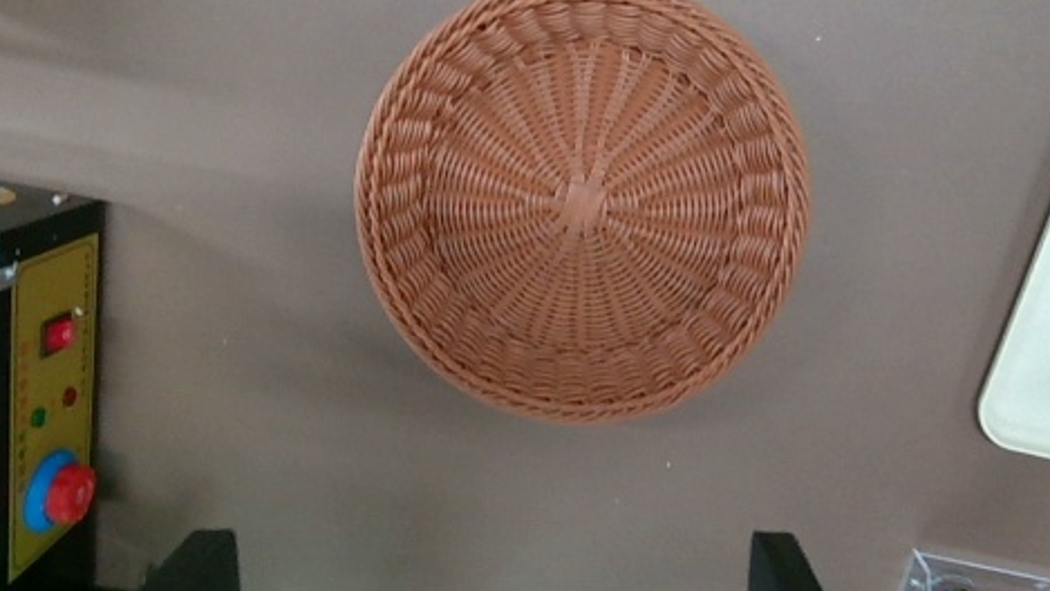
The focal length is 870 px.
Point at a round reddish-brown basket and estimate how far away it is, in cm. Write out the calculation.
Position in the image: (583, 171)
Edge pixels: (357, 199), (807, 199)
Apparent size = 807 - 357 = 450 px
Real size ≈ 29.0 cm
Depth = focal length · real size / apparent size = 870 · 29.0 / 450 = 56.1 cm
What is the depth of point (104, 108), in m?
0.617
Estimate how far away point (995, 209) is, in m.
0.605
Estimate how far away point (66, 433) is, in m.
0.625
